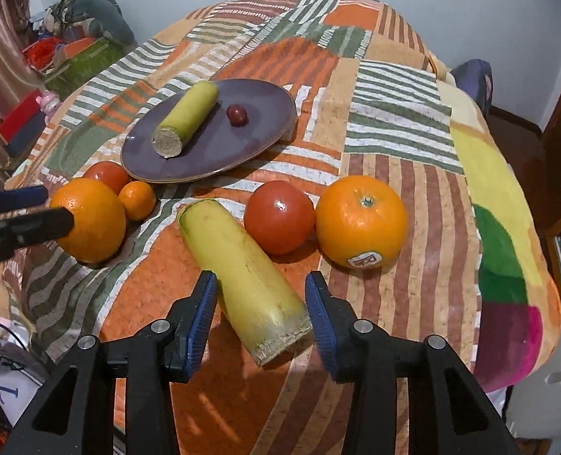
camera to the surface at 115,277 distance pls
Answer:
14.3 centimeters.
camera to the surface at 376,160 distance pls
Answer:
20.8 centimeters.
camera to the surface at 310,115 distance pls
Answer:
24.6 centimeters.
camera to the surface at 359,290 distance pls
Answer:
15.0 centimeters.
